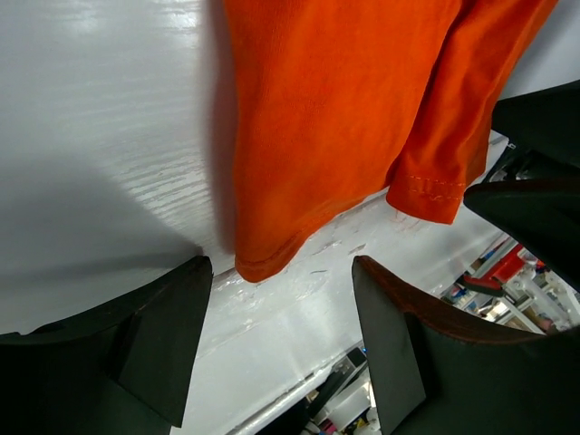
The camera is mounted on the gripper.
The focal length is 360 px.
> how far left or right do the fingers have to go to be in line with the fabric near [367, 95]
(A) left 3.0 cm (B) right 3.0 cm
B
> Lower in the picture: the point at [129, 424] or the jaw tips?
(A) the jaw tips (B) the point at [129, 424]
B
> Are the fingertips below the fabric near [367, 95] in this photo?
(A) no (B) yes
B
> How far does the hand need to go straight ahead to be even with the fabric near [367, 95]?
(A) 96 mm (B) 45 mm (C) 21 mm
C
